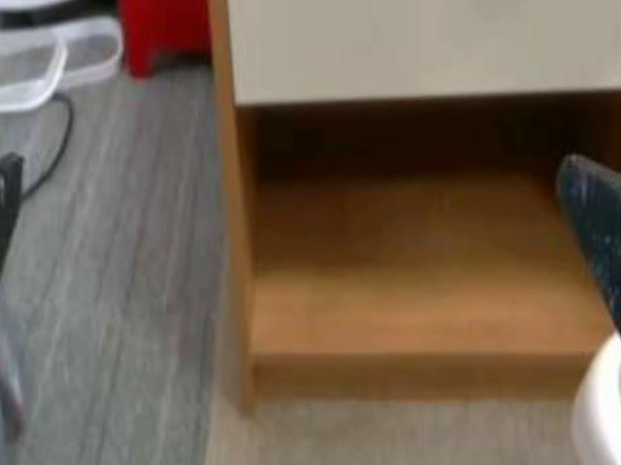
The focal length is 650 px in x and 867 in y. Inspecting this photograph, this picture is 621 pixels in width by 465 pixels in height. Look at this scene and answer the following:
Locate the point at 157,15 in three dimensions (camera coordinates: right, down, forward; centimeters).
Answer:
(-23.5, -24.9, 95.5)

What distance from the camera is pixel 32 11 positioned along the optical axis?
1064 millimetres

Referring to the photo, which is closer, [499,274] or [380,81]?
[380,81]

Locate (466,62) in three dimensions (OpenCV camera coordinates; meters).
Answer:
(0.104, -0.088, 0.453)

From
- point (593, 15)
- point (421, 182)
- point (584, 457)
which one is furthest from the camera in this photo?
point (421, 182)

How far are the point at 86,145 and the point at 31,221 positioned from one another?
0.13 m

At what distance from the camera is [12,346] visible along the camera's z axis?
24.55 inches

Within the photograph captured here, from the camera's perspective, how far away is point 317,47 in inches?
17.34

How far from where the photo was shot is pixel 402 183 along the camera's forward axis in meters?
0.74

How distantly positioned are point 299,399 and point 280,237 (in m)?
0.13

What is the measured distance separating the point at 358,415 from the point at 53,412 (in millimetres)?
304

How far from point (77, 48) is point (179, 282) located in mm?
456

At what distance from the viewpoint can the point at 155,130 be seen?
3.002 feet

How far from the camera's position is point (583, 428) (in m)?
0.33

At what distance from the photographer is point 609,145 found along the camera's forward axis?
28.35 inches

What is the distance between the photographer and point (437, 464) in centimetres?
62.0

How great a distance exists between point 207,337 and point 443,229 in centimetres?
26.3

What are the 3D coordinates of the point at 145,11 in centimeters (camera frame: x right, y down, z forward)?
(-25.2, -25.3, 95.0)

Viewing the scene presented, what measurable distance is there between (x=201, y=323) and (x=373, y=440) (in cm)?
20.7

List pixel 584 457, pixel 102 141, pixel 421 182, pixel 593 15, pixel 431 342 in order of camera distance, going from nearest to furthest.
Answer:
1. pixel 584 457
2. pixel 593 15
3. pixel 431 342
4. pixel 421 182
5. pixel 102 141

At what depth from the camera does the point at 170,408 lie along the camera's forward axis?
64.9cm

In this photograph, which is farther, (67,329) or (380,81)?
(67,329)

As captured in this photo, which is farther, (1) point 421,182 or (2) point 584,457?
(1) point 421,182
